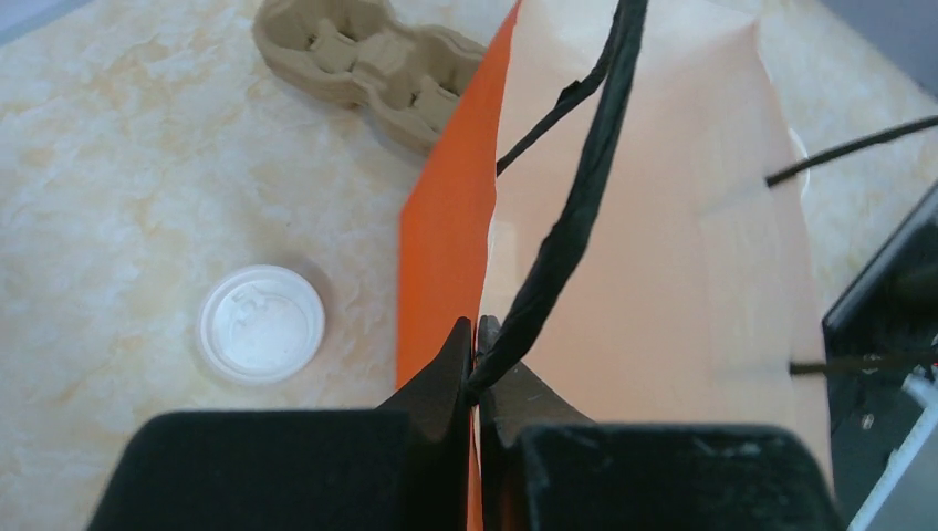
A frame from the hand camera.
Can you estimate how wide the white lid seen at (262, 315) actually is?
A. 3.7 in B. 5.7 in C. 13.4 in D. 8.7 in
A
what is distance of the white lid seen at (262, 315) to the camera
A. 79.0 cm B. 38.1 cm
B
